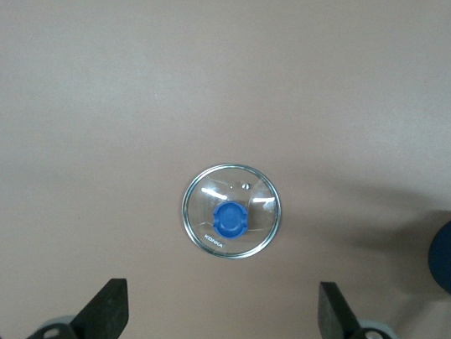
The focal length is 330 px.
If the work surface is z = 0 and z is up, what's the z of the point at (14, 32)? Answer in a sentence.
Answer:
Its height is 0.0 cm.
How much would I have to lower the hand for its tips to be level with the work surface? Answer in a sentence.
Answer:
The tips are 40.9 cm up.
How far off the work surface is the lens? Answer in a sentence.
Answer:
The camera is at 56.2 cm.
